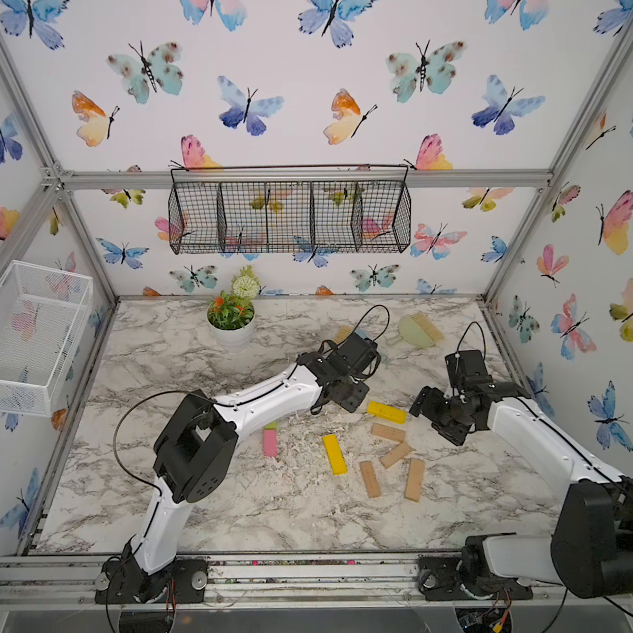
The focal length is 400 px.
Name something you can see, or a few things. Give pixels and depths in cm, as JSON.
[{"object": "white pot with plant", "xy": [231, 313], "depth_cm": 97.6}]
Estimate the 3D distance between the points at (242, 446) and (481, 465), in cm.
55.0
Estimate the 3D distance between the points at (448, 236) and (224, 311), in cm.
66.0
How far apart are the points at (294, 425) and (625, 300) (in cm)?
72.7
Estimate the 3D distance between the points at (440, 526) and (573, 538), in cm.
42.1
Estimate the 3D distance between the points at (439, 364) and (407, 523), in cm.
43.5
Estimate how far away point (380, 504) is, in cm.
84.9
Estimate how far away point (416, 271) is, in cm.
119.2
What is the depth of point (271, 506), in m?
0.85
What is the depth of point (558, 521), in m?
0.46
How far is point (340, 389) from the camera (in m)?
0.67
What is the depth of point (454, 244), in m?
1.13
